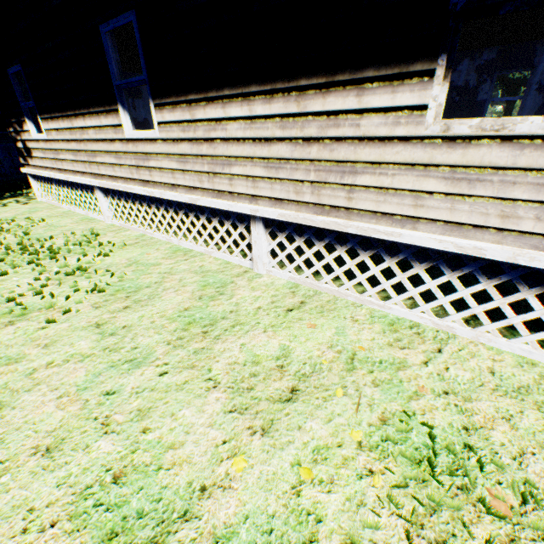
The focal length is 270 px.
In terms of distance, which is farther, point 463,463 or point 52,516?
point 463,463

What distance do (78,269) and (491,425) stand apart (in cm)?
567

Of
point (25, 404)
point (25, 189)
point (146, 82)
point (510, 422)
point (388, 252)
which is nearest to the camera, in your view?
point (510, 422)

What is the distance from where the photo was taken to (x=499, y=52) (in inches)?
338

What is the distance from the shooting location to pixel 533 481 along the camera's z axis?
5.58 ft

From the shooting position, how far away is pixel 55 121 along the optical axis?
653 centimetres

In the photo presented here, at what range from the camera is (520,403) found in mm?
2229

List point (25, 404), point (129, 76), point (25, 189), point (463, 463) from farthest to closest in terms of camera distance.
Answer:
point (25, 189) > point (129, 76) > point (25, 404) > point (463, 463)

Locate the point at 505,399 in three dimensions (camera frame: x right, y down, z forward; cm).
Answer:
(194, 106, 227)

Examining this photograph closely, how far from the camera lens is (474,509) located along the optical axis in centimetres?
162

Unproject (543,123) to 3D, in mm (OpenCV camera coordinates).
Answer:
(1963, -1072, 1966)

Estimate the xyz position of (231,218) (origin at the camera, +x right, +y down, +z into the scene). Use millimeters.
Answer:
(-649, -854, 4375)

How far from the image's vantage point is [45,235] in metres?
6.31

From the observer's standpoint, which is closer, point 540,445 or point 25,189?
point 540,445

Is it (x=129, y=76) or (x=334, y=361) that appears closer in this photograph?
(x=334, y=361)

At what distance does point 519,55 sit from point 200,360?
41.2ft

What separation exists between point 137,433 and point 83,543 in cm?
62

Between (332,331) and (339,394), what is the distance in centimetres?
83

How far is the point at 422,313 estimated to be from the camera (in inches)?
125

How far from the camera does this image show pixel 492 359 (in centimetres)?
266

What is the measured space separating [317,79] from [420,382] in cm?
308

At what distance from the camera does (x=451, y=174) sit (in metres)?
2.41

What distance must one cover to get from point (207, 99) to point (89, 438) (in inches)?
155
